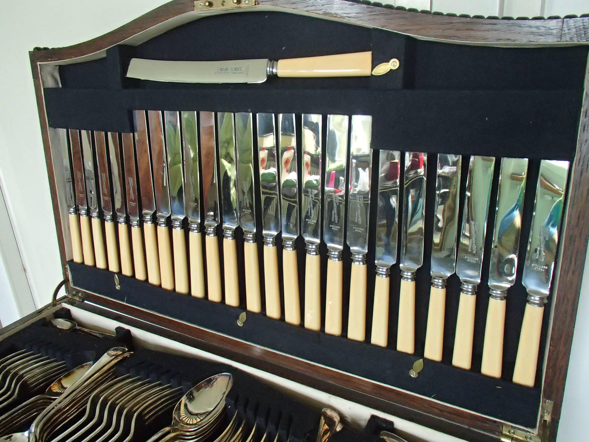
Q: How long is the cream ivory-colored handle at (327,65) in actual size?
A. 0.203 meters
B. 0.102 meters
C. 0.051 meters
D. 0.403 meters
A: B.
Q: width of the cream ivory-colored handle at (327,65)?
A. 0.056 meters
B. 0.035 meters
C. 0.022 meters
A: C.
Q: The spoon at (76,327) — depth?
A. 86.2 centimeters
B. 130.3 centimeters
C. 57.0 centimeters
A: A.
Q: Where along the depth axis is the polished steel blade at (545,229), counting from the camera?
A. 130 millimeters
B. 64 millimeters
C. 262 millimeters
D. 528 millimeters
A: D.
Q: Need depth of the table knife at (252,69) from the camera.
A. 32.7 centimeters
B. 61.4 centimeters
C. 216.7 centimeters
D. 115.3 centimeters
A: B.
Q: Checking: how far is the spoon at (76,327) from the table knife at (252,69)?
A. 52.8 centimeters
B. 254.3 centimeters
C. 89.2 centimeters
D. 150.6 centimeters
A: A.
